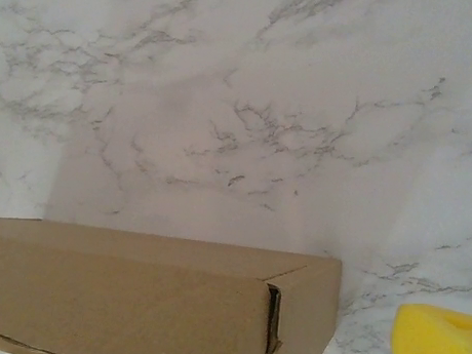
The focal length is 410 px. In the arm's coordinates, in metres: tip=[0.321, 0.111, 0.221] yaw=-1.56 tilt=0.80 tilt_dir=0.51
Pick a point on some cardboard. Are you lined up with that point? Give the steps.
Cardboard: at (168, 322)
Spot straight below the gripper: (255, 307)
Gap right in the image ≈ -0.027 m
Gap up in the image ≈ -0.006 m
Image right, in the arm's axes = (cos(yaw), sin(yaw)) = (cos(-1.56), sin(-1.56)) = (0.011, -1.000)
Image up, in the arm's axes = (-sin(yaw), cos(yaw)) = (1.000, 0.011)
Move = gap right * image right + gap up * image up = -0.027 * (0.011, -1.000) + (-0.006) * (1.000, 0.011) = (-0.006, 0.027) m
Target = tip + move = (0.321, 0.111) + (-0.006, 0.027) = (0.315, 0.138) m
Length of the move = sqrt((-0.006)^2 + 0.027^2) = 0.028 m
Lined up (within 0.02 m)? 0.028 >= 0.02, so no
